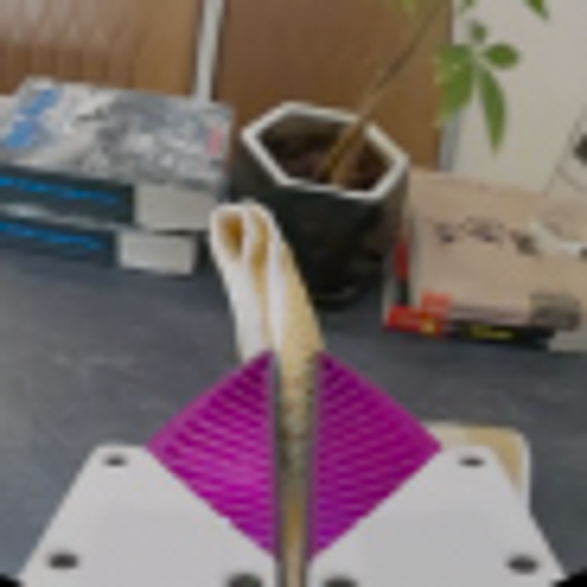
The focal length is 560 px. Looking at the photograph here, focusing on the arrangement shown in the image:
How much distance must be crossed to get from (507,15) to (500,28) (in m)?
0.027

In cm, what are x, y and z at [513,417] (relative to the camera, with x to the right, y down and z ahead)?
(16.6, 10.4, 40.2)

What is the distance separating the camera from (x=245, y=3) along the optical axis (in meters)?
0.816

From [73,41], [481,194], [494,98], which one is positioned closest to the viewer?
[494,98]

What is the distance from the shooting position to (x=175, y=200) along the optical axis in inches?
15.89

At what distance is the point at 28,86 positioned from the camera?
1.478ft

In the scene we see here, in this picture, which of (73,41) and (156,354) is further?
(73,41)

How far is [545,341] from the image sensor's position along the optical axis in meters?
0.444

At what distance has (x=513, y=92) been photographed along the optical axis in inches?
31.36

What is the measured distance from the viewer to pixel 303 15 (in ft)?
2.760

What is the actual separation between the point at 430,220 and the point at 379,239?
0.079 meters

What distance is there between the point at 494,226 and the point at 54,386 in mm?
385

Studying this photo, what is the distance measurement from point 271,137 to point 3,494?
0.332 metres

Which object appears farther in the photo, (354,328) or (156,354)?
(354,328)

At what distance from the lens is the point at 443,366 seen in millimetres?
431

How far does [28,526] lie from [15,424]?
0.076 meters

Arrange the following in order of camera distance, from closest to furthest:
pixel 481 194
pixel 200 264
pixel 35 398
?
pixel 35 398
pixel 200 264
pixel 481 194

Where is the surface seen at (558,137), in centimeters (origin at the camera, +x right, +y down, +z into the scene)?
(36.0, -19.2, 67.4)

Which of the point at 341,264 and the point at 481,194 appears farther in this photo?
the point at 481,194

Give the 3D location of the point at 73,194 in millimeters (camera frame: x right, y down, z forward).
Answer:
(-168, -69, 400)

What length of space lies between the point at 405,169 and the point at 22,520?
14.29 inches

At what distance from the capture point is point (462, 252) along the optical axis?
45.3cm

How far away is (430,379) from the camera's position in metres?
0.421
